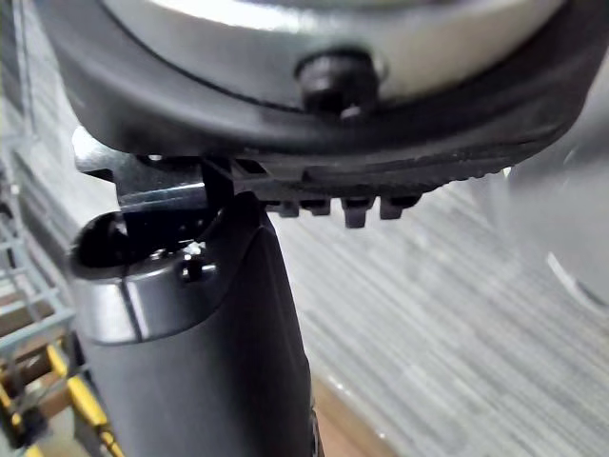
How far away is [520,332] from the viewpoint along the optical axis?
2.290 ft

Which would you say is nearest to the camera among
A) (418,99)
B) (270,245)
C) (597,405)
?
(418,99)

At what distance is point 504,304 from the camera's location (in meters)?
0.70

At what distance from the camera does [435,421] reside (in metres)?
0.92

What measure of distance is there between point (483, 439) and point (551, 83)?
3.705 feet

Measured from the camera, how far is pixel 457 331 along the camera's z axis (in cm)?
77.5

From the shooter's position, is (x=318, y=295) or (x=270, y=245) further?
(x=318, y=295)

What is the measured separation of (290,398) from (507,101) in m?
0.08

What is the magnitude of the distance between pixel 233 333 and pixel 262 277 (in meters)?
0.01

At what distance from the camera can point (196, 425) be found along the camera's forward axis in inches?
2.28

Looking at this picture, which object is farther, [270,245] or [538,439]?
[538,439]

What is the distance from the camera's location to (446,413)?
88.6cm

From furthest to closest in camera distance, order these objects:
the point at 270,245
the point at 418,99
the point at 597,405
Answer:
the point at 597,405 > the point at 270,245 > the point at 418,99

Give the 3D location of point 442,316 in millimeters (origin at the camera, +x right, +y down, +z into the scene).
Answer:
(357, 228, 782)

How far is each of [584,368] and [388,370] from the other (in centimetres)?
50.2

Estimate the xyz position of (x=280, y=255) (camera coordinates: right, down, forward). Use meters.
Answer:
(-0.008, 0.006, 0.076)

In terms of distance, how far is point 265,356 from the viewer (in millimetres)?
66

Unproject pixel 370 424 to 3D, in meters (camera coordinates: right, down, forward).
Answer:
(0.233, 0.747, 1.120)

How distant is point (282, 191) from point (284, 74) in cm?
4.7

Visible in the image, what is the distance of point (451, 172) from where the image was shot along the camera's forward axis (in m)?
0.07

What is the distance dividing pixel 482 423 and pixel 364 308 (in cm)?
45.9

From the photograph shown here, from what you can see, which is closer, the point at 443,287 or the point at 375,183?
the point at 375,183

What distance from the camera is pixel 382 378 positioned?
98.2cm
